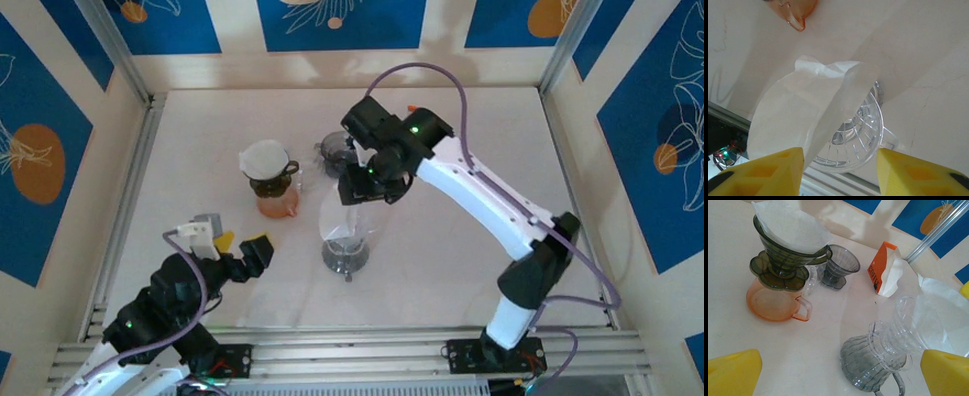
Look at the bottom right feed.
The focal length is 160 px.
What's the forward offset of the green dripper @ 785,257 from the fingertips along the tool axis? 142 millimetres.
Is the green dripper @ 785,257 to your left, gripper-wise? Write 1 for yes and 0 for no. 1
